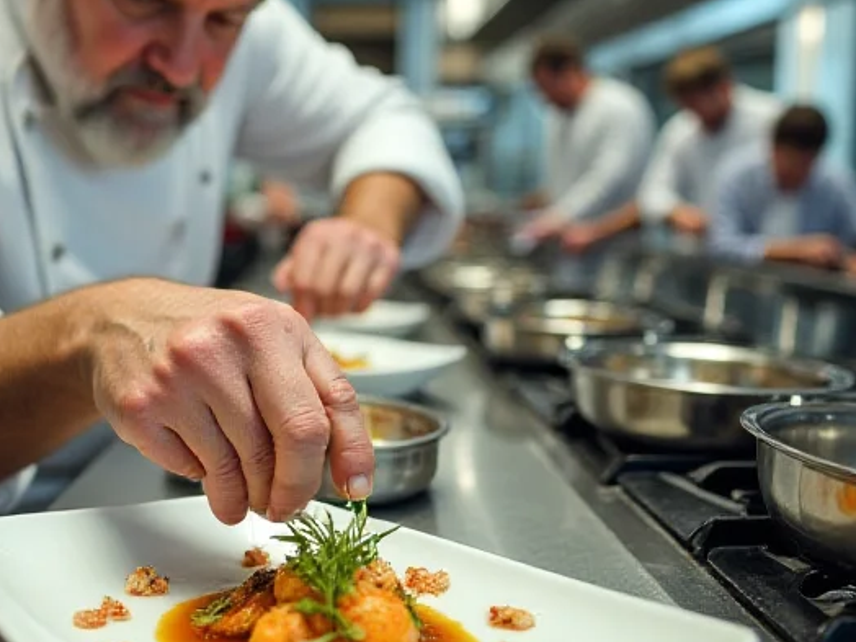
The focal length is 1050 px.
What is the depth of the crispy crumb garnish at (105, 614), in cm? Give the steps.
Opposite edges: (72, 622), (125, 605)
True size ≈ 3.9 cm
Size in pixels = √((125 − 72)² + (622 − 605)²) = 56 px
Distance = focal length × true size ÷ size in pixels = 1050 × 3.9 ÷ 56 = 73.1 cm
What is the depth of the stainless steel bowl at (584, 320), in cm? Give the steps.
Opposite edges: (480, 331), (668, 331)
True size ≈ 32.1 cm
Size in pixels = 668 − 480 = 188 px
Distance = focal length × true size ÷ size in pixels = 1050 × 32.1 ÷ 188 = 179.3 cm
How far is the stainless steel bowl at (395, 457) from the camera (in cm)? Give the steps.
Opposite edges: (403, 400), (374, 505)
True size ≈ 10.9 cm
Size in pixels = √((403 − 374)² + (505 − 400)²) = 109 px
Distance = focal length × true size ÷ size in pixels = 1050 × 10.9 ÷ 109 = 105.0 cm
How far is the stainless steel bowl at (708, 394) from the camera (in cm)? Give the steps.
Opposite edges: (563, 360), (854, 383)
True size ≈ 33.7 cm
Size in pixels = √((854 − 563)² + (383 − 360)²) = 292 px
Distance = focal length × true size ÷ size in pixels = 1050 × 33.7 ÷ 292 = 121.2 cm
